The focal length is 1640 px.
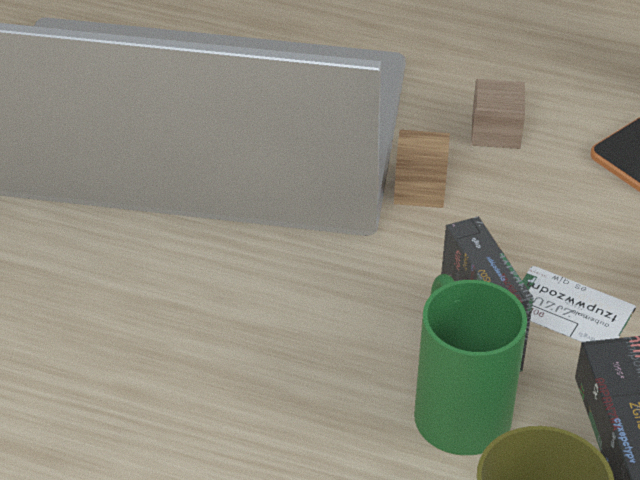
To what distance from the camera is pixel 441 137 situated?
1.288 metres

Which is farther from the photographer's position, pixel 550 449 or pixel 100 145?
pixel 100 145

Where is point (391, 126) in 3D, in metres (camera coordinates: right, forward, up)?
(0.059, 1.356, 0.094)

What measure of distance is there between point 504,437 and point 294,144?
27.9cm

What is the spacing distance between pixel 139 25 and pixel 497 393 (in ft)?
1.832

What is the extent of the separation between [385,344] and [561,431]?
19.3cm

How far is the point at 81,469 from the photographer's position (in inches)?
43.73

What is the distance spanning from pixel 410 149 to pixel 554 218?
0.421 ft

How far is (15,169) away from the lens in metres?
1.268

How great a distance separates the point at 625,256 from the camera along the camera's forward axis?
1.267 meters

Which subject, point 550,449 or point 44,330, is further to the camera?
point 44,330

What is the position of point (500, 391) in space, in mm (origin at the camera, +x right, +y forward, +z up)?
(120, 1086, -100)

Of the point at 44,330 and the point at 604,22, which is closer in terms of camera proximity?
the point at 44,330

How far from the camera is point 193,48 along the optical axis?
3.643 ft

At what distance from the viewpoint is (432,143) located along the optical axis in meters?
1.283

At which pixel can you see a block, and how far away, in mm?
(421, 168), 1276 mm

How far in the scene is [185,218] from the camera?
1.290 meters

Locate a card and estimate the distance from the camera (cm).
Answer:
(575, 307), 122.6 cm

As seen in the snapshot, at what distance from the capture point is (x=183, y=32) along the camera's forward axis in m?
1.443
